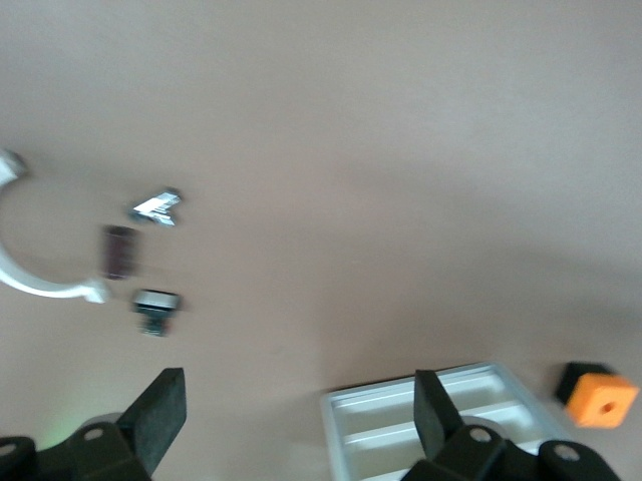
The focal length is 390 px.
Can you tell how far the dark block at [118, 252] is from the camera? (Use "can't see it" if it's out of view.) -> about 464 millimeters
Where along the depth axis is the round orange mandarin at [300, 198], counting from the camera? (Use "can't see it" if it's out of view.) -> can't see it
